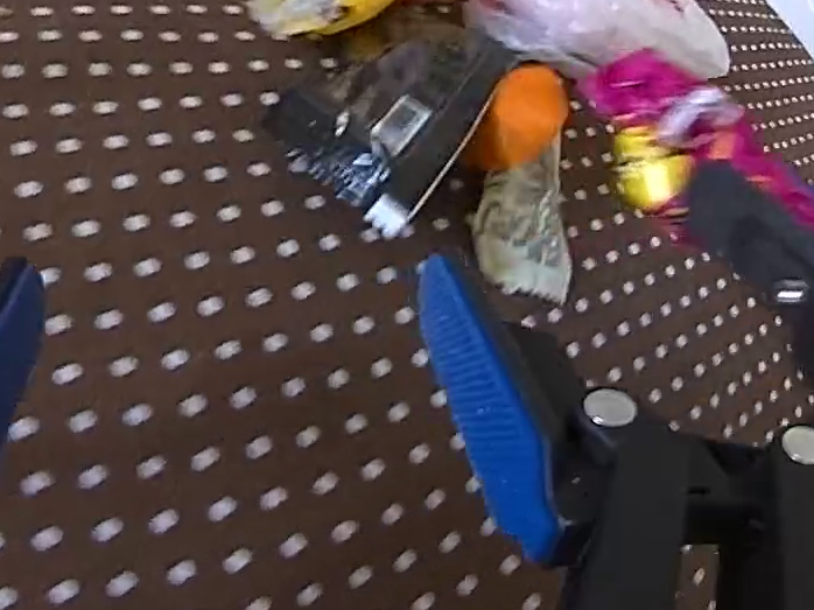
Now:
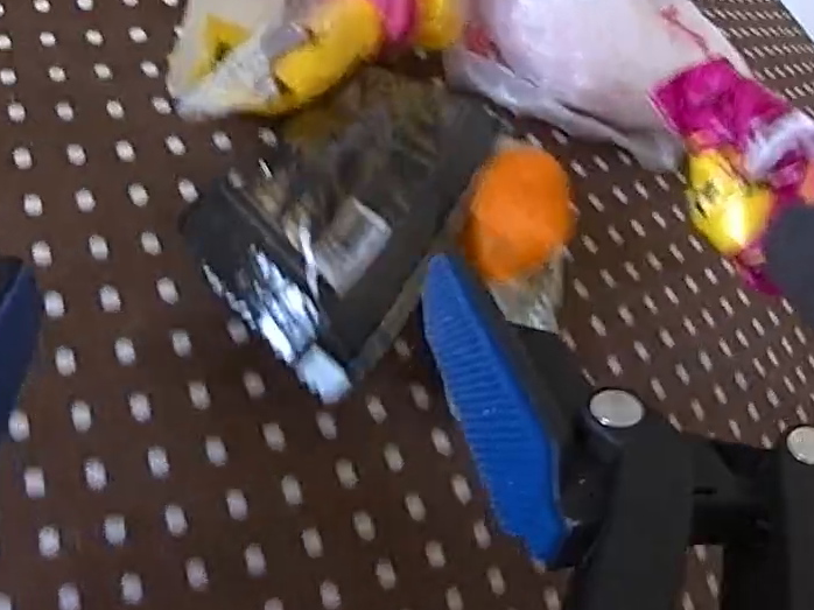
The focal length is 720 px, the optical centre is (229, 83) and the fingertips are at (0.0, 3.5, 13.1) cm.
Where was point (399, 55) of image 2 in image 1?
[427, 4]
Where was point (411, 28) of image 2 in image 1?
out of view
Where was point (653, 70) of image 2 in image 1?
[641, 23]
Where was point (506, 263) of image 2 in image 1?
[518, 152]
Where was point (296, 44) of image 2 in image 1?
out of view
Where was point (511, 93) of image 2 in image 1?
[519, 40]
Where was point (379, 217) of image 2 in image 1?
[426, 105]
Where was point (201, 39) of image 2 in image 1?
out of view
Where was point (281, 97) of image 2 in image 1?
[343, 17]
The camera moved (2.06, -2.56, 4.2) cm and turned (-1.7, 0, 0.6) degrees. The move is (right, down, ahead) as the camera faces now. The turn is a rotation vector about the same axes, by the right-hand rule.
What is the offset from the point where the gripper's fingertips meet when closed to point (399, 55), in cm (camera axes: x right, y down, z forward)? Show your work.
Match in image 1: (427, 4)
Lens distortion: small
With the camera's turn undone = (427, 4) rotated by (1.7, 0, -0.6) degrees = (427, -20)
Shift in y = -20 - 55 = -75 px
Pixels from centre = -20 - 83 = -103 px
Depth = (focal length * move down - pixels from centre * move ahead) / shift = (720 * (-2.56) - (-103) * 4.2) / (-75) = (-1843.2 - (-432.6)) / (-75) = -1410.6 / (-75) = 18.8 cm
Right of the camera = (x - centre x) * depth / focal length = (399 - 229) * 18.8 / 720 = 4.4 cm
Down from the camera = (y - centre y) * depth / focal length = (55 - 83) * 18.8 / 720 = -0.7 cm
Offset = (right, down, depth) - fingertips = (4.4, -0.7, 18.8) - (0.0, 3.5, 13.1) = (4.4, -4.2, 5.7) cm
Between the fingers? no
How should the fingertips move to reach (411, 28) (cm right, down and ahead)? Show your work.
Match in image 1: out of view, so can't triangulate
Depth by eye ≈ 17.9 cm
Right of the camera = (x - centre x) * depth / focal length = (411 - 229) * 17.9 / 720 = 4.5 cm
Down from the camera = (y - centre y) * depth / focal length = (28 - 83) * 17.9 / 720 = -1.4 cm
Offset = (right, down, depth) - fingertips = (4.5, -1.4, 17.9) - (0.0, 3.5, 13.1) = (4.5, -4.9, 4.8) cm
Between the fingers? no
